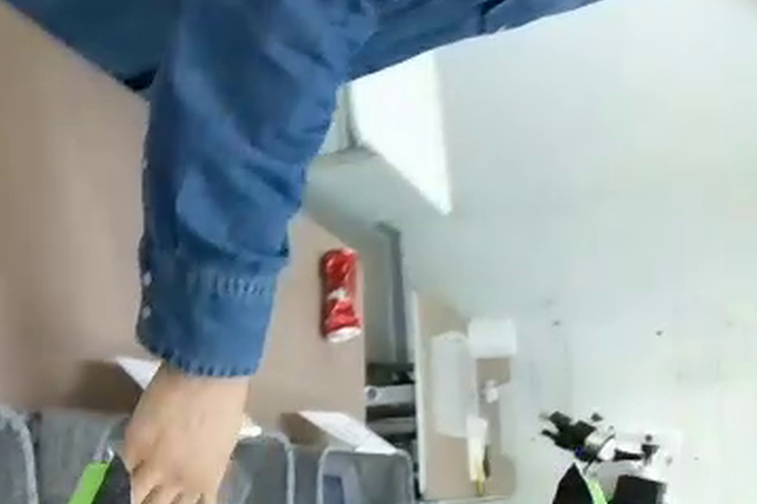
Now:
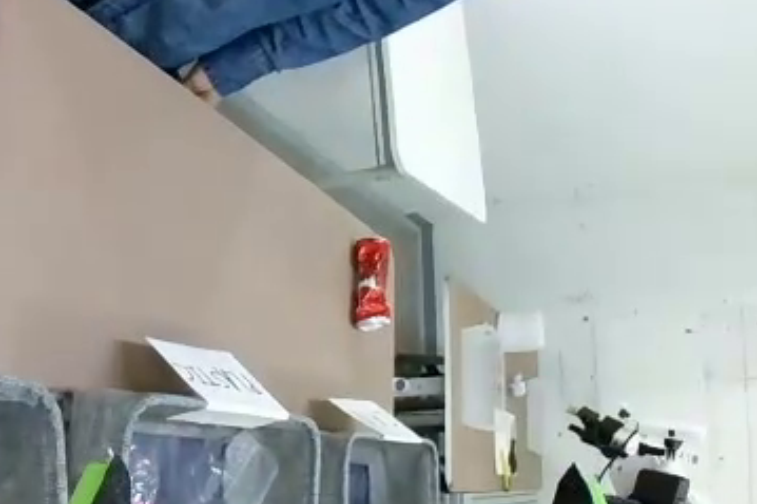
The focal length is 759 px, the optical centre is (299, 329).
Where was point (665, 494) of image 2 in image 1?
[645, 499]
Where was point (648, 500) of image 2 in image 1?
out of view
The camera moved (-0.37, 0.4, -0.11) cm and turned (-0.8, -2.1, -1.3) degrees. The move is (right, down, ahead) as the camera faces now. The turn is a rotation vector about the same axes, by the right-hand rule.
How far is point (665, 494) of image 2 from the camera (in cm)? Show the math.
Same point in image 1: (645, 499)
Lens distortion: too large to triangulate
Depth: about 71.4 cm
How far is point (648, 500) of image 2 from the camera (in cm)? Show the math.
Same point in image 1: out of view, so can't triangulate
Depth: about 72.6 cm
